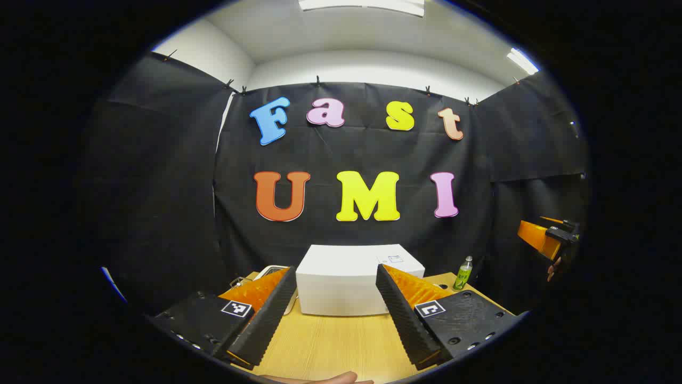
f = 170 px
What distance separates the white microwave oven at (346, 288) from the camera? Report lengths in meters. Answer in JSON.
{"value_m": 0.427}
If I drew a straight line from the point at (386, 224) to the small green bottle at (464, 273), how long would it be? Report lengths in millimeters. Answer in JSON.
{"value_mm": 488}
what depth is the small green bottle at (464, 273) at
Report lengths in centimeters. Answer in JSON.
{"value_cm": 49.1}
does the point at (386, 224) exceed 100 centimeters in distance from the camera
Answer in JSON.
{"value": false}
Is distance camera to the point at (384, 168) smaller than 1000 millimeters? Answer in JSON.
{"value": true}
